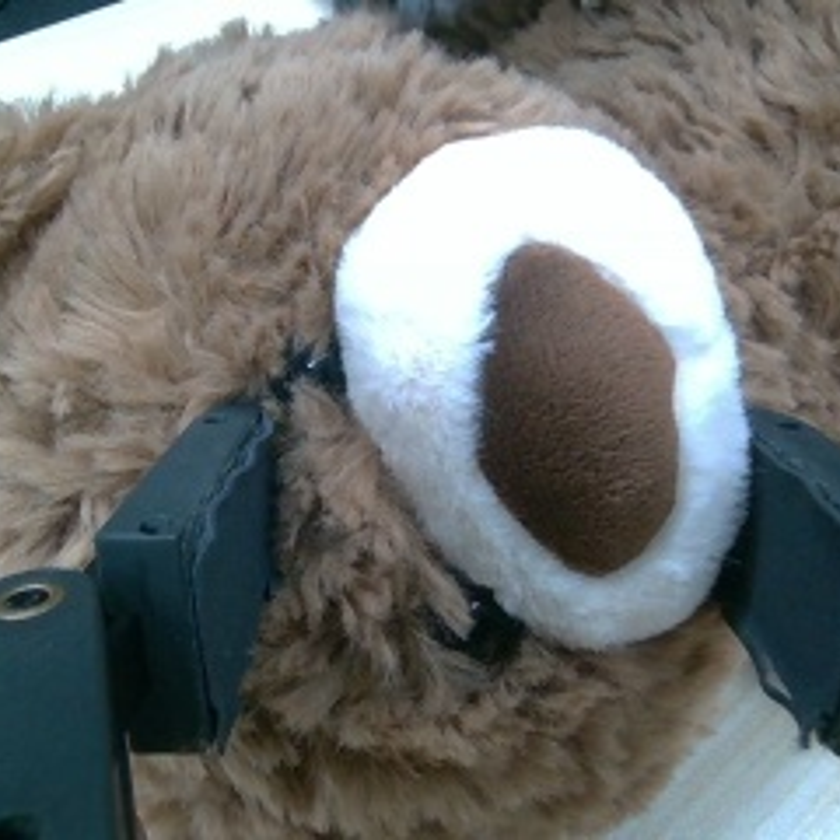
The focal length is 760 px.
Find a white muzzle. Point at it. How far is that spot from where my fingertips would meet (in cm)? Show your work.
Where the fingertips would meet: at (494, 470), depth ≈ 11.4 cm
White muzzle: at (530, 351), depth ≈ 8.1 cm
Forward = object depth − fingertip depth = 8.1 − 11.4 = -3.3 cm
Right of the fingertips ≈ 0.1 cm
Down from the fingertips ≈ -1.5 cm
Straight-line distance = √(forward² + right² + down²) = √((-3.3)² + 0.1² + (-1.5)²) = 3.6 cm
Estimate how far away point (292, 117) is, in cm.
9.7
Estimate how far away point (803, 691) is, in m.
0.076
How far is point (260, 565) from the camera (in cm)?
8.4
